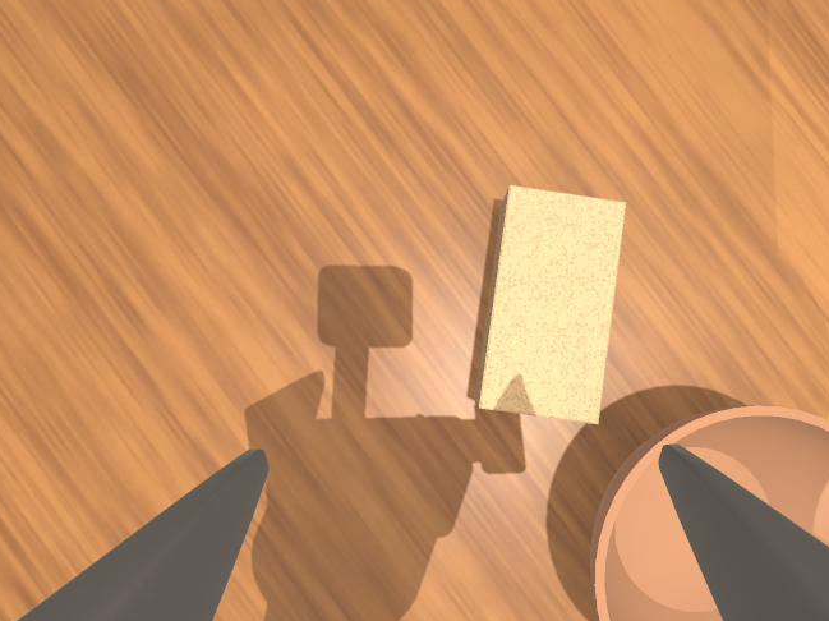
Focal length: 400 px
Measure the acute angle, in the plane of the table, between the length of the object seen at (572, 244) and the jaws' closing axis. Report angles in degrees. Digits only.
81
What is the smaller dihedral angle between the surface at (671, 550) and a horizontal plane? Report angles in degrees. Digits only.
0
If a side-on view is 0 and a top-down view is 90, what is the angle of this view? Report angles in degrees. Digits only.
83
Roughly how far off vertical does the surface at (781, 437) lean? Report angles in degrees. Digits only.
28
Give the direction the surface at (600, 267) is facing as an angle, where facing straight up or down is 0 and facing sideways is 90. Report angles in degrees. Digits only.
0
